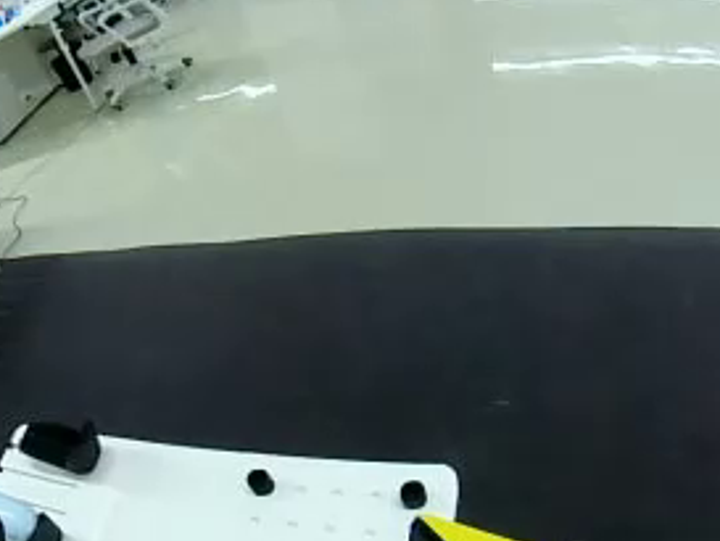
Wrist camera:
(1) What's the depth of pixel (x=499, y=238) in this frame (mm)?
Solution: about 379 mm
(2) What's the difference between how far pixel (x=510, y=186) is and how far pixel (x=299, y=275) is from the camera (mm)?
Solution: about 1216 mm
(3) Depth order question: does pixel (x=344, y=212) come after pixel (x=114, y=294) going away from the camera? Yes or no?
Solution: yes
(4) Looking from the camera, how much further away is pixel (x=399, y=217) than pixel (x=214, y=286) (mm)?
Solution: about 1214 mm
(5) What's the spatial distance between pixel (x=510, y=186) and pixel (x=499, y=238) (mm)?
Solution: about 1299 mm
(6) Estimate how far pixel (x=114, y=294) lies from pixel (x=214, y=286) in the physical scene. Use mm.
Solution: about 94 mm
